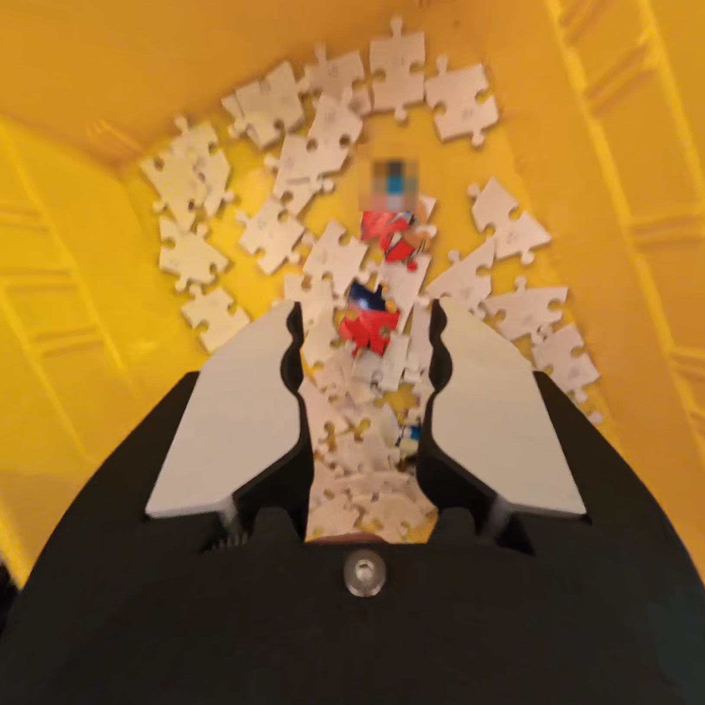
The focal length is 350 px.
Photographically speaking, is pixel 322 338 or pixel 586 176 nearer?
pixel 586 176

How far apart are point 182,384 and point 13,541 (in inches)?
2.66

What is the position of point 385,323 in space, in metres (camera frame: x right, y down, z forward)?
(0.017, -0.015, 0.170)

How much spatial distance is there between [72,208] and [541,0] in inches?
7.55

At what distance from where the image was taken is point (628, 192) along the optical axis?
0.105m

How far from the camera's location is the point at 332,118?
15.6 cm

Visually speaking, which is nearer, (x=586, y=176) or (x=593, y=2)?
(x=593, y=2)

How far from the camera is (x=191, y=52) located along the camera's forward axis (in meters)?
0.135

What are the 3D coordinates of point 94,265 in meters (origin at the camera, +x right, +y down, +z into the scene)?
(-0.108, -0.037, 0.149)

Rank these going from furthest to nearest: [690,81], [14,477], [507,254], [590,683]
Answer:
[507,254] → [14,477] → [690,81] → [590,683]

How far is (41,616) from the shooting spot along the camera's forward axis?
53 mm

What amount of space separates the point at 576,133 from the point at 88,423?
199 mm

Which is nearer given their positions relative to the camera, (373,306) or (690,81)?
(690,81)

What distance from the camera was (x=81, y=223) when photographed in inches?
5.86

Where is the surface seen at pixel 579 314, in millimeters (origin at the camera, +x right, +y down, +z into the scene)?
(105, -18, 156)

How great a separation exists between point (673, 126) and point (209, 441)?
138mm

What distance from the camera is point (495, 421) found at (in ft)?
0.251

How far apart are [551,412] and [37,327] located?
15.9 centimetres

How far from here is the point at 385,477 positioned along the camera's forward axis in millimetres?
182

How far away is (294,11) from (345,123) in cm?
4.3

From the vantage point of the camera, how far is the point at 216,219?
0.176 m

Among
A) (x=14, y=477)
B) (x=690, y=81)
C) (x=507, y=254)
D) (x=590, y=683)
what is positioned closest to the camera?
(x=590, y=683)

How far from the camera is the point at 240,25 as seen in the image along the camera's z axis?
0.130m
